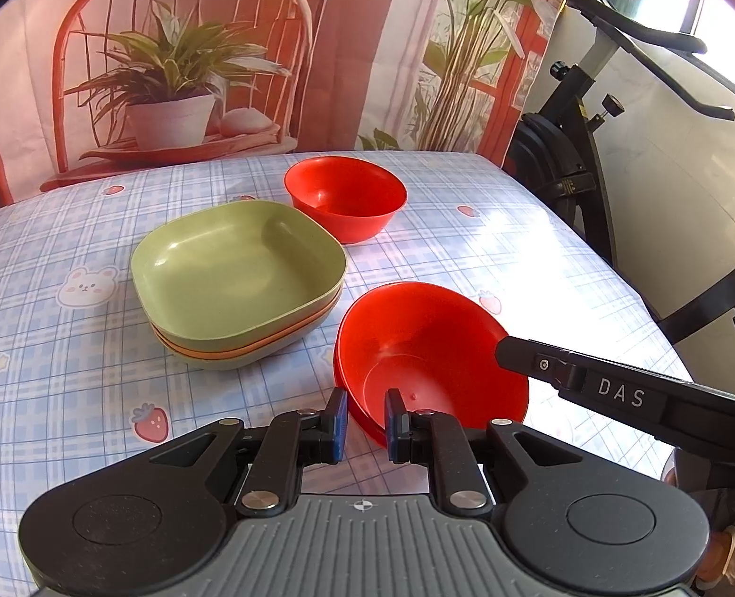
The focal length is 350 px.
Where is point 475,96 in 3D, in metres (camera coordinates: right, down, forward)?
(0.222, -0.415, 0.613)

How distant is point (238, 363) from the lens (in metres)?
0.205

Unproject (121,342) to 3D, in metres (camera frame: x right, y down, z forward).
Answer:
(-0.186, 0.031, 0.217)

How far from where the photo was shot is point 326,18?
41.3 centimetres

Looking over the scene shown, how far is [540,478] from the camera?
0.198ft

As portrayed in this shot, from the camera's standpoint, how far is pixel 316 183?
356 millimetres

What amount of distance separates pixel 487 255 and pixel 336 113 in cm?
38.8

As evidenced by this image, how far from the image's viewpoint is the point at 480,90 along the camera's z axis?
605 millimetres

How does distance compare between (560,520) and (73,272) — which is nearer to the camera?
(560,520)

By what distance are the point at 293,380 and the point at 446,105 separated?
24.53 inches

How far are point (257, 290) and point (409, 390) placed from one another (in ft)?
0.474

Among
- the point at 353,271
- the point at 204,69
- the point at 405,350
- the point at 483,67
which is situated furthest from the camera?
the point at 483,67

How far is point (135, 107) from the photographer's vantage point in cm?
38.7

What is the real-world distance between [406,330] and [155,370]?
176mm

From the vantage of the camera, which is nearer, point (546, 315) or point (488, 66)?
point (546, 315)

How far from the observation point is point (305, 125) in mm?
566

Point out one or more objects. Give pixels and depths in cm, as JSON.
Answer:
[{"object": "single red bowl", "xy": [346, 196], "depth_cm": 37.3}, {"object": "exercise bike", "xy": [581, 149], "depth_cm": 67.1}]

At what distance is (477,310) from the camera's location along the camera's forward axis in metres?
0.216
